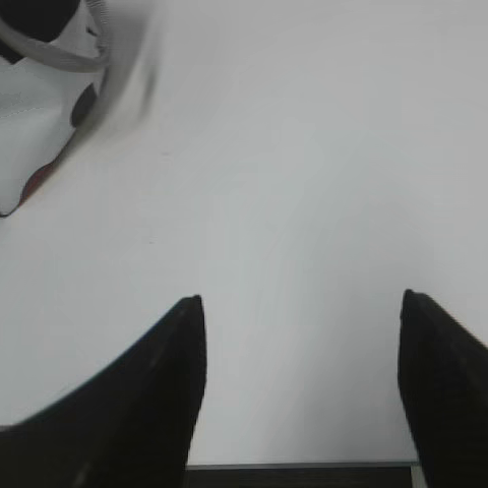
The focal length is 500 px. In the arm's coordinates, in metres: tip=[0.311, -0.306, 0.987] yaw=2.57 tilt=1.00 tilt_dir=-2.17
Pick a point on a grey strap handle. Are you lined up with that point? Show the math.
Grey strap handle: pixel (36, 50)
Spot straight below the gripper: (285, 462)
Gap right in the image: about -0.187 m
Gap up in the image: about 0.274 m
Image right, in the arm's axes = (cos(yaw), sin(yaw)) = (cos(2.57), sin(2.57)) = (-0.841, 0.541)
Image up, in the arm's axes = (-sin(yaw), cos(yaw)) = (-0.541, -0.841)
Move = gap right * image right + gap up * image up = -0.187 * (-0.841, 0.541) + 0.274 * (-0.541, -0.841) = (0.009, -0.332) m
New position = tip + move = (0.311, -0.306) + (0.009, -0.332) = (0.320, -0.638) m
Distance to move = sqrt(0.009^2 + (-0.332)^2) = 0.332 m
Lined up (within 0.02 m)? 0.332 >= 0.02, so no
